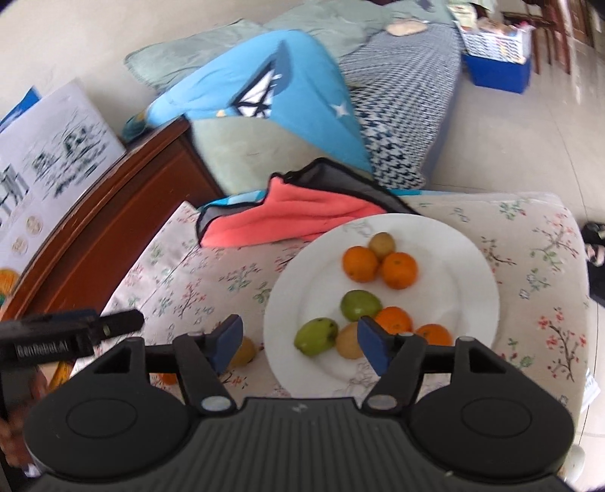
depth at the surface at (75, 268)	13.3 in.
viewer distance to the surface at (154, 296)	15.5 in.
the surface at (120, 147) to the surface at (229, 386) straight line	18.3 in.
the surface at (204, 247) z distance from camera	16.8 in.
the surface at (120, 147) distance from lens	16.8 in.
